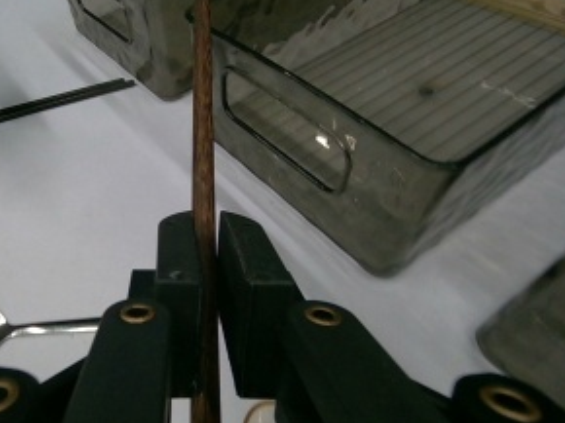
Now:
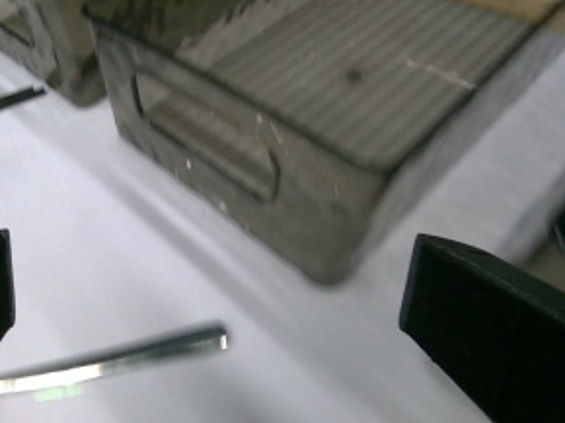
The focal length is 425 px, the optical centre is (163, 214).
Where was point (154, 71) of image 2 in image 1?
[246, 70]
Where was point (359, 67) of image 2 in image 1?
[432, 85]
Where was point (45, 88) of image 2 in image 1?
[135, 80]
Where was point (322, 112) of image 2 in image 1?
[391, 123]
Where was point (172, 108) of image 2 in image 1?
[249, 107]
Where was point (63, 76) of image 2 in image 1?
[153, 71]
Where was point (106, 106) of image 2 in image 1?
[188, 99]
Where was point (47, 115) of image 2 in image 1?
[134, 104]
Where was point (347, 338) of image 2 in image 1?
[396, 323]
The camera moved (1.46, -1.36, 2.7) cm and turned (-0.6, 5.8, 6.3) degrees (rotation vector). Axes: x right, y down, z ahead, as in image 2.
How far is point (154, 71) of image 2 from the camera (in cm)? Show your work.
Match in image 1: (246, 70)
Lens distortion: small
Without the rotation = (246, 70) rotated by (0.6, -5.8, -6.3) degrees = (186, 61)
Parallax in x = 186 - 154 = 32 px
Pixels from centre = 186 - 163 = 23 px
Depth = (focal length * move right - pixels from centre * move ahead) / parallax = (425 * 1.46 - 23 * 2.7) / 32 = (620.5 - 62.1) / 32 = 558.4 / 32 = 17.4 cm
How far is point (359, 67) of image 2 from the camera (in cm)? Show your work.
Match in image 1: (432, 85)
Lens distortion: small
Without the rotation = (432, 85) rotated by (0.6, -5.8, -6.3) degrees = (361, 62)
Parallax in y = 62 - 67 = -5 px, too small to triangulate
Estimated depth: about 25.9 cm
